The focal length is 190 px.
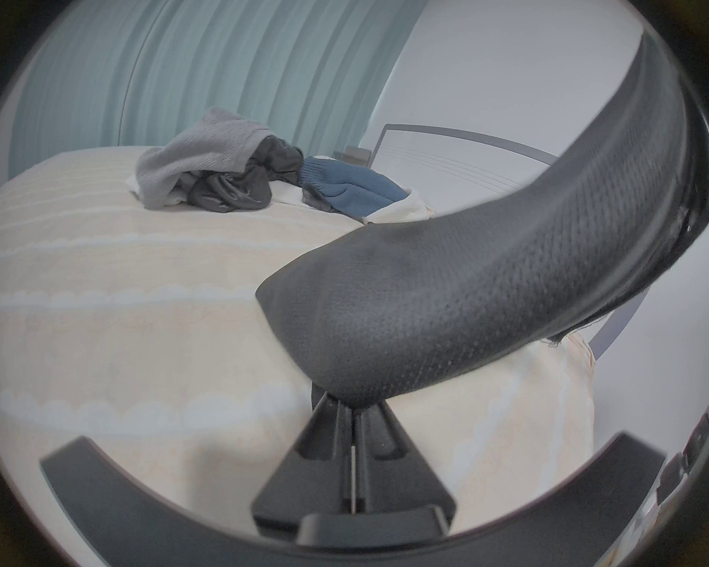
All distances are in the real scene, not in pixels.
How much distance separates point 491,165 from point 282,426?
897 mm

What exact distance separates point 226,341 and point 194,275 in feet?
0.205

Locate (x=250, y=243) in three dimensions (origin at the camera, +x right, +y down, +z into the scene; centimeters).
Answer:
(-10.2, -3.9, 17.5)

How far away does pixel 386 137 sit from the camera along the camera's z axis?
1.041m

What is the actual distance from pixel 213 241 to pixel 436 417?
0.222 m

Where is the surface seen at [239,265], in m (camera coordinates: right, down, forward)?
(-0.092, -0.015, 0.142)

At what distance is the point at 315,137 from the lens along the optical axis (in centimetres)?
122.1

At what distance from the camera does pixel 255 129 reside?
21.2cm

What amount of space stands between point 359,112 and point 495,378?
1.764 metres

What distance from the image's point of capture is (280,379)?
87 millimetres

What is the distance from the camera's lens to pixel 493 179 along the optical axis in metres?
0.572

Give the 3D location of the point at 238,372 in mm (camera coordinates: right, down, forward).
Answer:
(-56, 43, 80)

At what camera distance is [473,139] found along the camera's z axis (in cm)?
61.5

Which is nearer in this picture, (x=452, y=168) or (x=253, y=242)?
(x=253, y=242)

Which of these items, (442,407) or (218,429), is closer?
(218,429)

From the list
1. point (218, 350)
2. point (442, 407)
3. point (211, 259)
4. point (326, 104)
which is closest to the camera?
point (218, 350)

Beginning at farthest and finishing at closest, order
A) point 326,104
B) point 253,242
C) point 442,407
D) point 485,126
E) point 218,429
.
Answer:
point 326,104, point 485,126, point 253,242, point 442,407, point 218,429

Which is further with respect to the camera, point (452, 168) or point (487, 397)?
point (452, 168)

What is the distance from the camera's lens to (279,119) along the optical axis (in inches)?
39.16

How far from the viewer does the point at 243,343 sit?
9.4cm

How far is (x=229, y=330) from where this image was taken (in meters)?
0.096

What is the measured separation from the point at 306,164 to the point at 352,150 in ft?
4.112

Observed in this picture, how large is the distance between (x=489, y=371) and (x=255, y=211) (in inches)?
13.16
